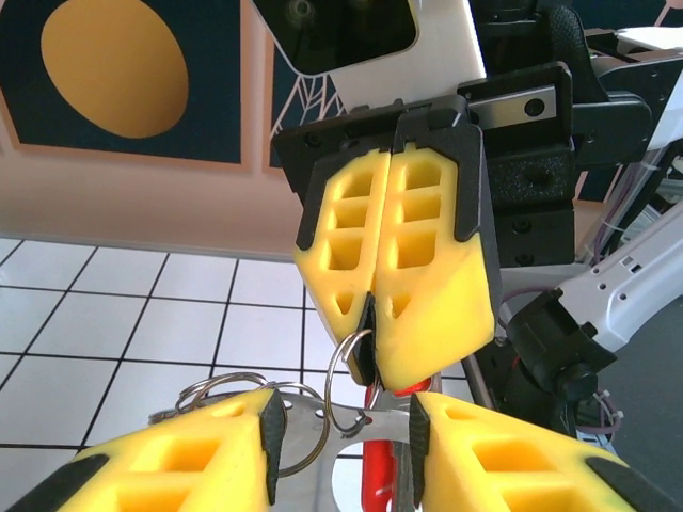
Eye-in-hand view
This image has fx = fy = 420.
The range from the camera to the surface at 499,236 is 16 cm.
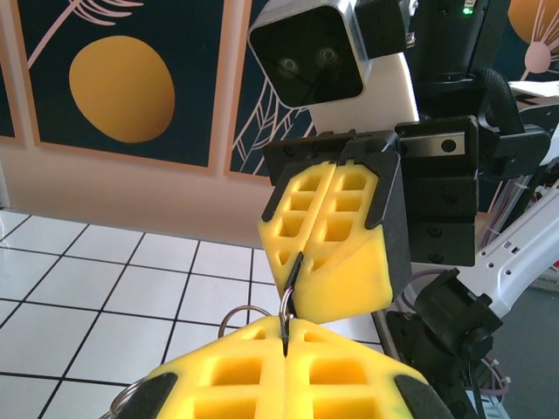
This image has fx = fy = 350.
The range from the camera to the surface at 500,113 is 22 cm.
